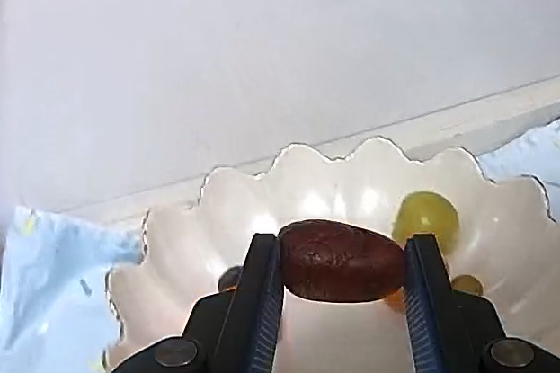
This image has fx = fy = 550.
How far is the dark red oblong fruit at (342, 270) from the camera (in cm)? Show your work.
Actual span ≈ 1.8 cm
Edge pixels: (342, 223), (342, 302)
Span in pixels = 302 - 223 = 79 px
Distance from the camera = focal length * actual span / span in pixels = 550 * 1.8 / 79 = 12.5 cm
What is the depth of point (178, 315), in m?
0.315
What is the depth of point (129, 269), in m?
0.300
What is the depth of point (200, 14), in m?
0.355
